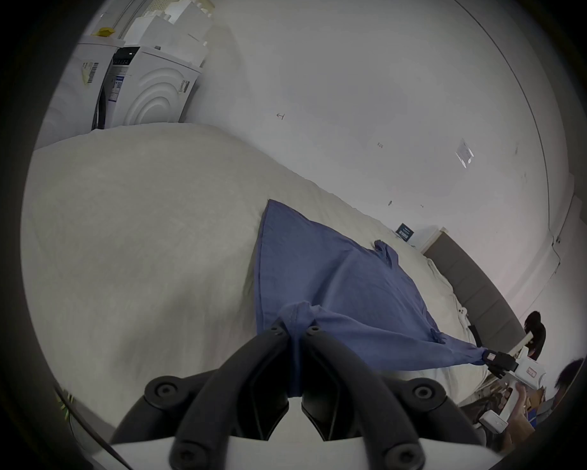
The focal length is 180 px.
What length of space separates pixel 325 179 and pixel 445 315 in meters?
1.074

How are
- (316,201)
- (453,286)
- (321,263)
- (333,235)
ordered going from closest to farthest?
(321,263) → (333,235) → (316,201) → (453,286)

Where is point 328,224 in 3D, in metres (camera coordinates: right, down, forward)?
(0.119, -0.036, 0.608)

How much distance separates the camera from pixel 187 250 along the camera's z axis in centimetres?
23.4

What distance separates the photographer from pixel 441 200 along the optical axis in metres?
1.187

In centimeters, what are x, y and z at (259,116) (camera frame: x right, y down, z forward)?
(-21.8, -74.9, 97.3)

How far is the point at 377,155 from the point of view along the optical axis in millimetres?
1068

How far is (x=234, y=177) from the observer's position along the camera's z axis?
499 millimetres

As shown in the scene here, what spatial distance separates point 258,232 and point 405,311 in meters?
0.413

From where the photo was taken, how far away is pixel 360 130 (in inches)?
39.10

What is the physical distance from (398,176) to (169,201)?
4.439 ft

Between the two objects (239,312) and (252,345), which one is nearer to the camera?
(252,345)

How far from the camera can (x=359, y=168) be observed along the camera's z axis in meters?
1.122

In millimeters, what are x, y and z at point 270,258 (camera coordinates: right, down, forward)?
(-39, 40, 304)

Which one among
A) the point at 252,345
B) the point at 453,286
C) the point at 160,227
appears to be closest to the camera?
the point at 252,345

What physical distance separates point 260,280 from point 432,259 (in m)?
1.542

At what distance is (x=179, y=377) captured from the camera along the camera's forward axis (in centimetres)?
11.4

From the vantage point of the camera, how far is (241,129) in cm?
101.4

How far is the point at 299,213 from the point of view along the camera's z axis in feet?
1.686

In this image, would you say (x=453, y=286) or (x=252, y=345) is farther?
(x=453, y=286)

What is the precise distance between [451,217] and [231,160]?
1.817m

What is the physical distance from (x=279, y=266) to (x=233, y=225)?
0.121 m

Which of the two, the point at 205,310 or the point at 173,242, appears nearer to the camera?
the point at 205,310
